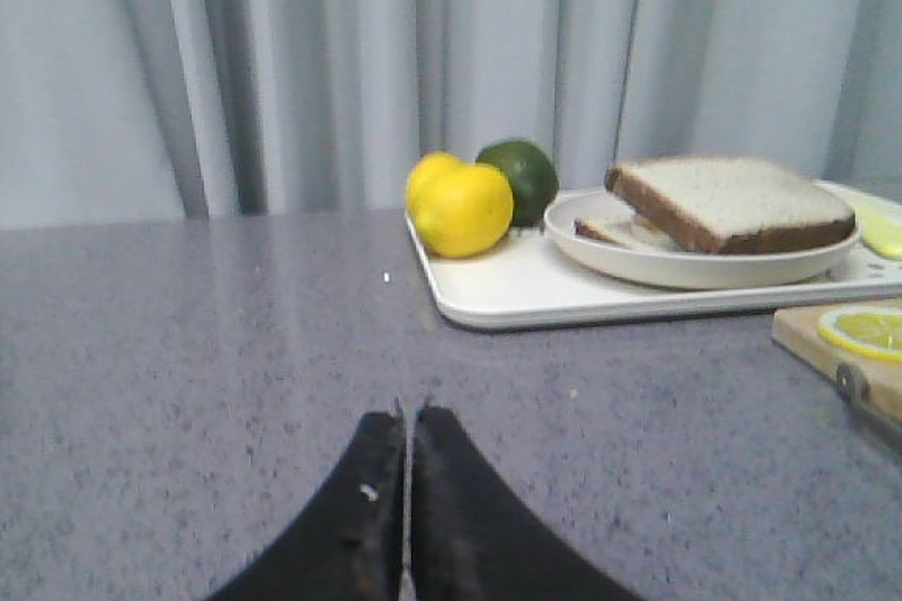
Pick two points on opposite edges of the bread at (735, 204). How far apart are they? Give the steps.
True span ≈ 13.9 cm
Edges: (631, 204), (846, 204)
Span in the image = 846 - 631 = 215 px
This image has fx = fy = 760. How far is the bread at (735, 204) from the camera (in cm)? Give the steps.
Depth = focal length · true span / span in the image = 760 · 13.9 / 215 = 49.1 cm
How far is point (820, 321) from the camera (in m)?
0.371
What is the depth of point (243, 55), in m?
0.705
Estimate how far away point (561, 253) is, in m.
0.554
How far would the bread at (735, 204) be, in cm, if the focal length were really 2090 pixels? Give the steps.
Depth = focal length · true span / span in the image = 2090 · 13.9 / 215 = 135.1 cm
